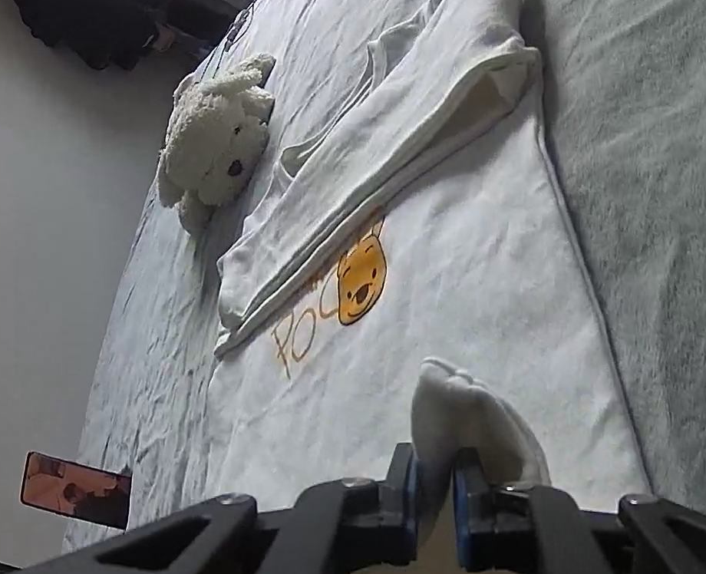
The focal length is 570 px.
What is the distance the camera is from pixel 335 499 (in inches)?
3.58

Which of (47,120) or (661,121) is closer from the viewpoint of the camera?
(661,121)

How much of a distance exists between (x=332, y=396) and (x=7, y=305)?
6.547 feet

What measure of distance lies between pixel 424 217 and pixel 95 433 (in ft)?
3.56

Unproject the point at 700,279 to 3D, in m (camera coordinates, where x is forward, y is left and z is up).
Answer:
(0.145, -0.101, 0.003)

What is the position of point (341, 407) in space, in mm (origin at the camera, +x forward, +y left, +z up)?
(292, 7, -62)

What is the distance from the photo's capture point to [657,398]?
0.477 ft

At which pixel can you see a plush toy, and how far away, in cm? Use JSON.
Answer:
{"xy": [220, 141], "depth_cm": 63.2}

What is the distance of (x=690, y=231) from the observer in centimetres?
15.3

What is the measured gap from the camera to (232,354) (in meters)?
0.46

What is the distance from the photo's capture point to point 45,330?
74.60 inches

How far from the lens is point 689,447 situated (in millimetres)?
131

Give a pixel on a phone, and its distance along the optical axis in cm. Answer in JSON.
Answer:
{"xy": [74, 486], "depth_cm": 67.7}

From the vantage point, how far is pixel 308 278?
38.6 cm

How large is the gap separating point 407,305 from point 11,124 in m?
2.46

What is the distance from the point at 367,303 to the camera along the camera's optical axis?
302 millimetres

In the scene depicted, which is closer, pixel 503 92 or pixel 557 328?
pixel 557 328

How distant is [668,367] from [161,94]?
2.80 m

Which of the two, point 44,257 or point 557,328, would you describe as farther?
point 44,257
